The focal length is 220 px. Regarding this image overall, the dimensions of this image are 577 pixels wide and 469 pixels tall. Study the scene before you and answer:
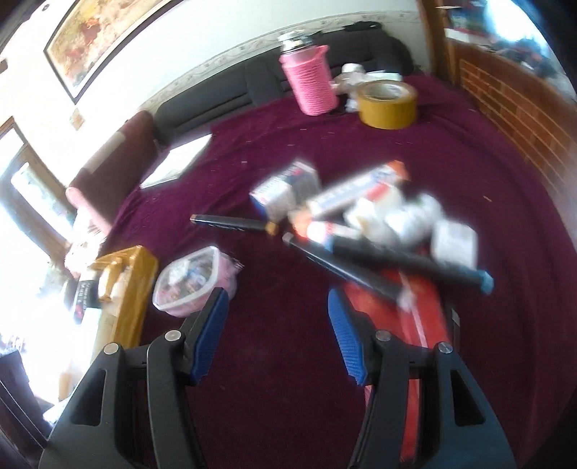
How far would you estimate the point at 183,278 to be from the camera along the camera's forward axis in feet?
0.757

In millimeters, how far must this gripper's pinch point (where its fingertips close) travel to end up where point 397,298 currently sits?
81

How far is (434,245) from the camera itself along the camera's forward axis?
0.501ft

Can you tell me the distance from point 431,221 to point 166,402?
0.215 metres

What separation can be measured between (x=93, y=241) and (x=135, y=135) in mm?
911

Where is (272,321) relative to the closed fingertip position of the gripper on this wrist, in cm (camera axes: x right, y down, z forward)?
(-0.6, 4.1, 6.8)

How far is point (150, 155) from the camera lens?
57.04 inches

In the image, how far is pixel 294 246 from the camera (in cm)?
22.4

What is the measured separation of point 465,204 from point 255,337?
26.2 cm

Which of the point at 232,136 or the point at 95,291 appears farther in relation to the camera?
the point at 232,136

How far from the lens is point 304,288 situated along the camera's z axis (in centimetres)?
20.4

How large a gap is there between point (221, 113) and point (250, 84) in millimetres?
275

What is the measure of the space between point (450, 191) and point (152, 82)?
2.001 m

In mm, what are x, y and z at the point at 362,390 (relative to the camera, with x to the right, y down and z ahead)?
(65, 117, 132)

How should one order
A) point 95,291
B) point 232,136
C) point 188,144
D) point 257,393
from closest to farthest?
point 257,393 < point 95,291 < point 232,136 < point 188,144

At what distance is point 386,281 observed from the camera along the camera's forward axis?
0.472 ft

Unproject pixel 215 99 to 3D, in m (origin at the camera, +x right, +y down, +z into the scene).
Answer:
(-0.410, -0.912, 1.220)

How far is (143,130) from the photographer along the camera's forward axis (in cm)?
138.6

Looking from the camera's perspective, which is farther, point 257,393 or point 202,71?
point 202,71

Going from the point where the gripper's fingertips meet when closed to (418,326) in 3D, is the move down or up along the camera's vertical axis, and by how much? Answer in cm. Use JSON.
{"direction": "down", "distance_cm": 2.5}

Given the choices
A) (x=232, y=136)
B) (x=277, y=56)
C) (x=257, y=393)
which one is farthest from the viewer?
(x=277, y=56)

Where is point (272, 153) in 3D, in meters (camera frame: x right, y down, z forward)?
(-0.009, -0.147, 0.370)

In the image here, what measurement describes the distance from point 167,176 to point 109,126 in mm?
1961

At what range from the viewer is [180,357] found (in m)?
0.066

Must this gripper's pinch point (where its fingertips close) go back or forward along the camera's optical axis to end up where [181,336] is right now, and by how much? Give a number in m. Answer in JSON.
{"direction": "back", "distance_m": 0.056}

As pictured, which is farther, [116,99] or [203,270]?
[116,99]

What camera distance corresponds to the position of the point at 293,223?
251 millimetres
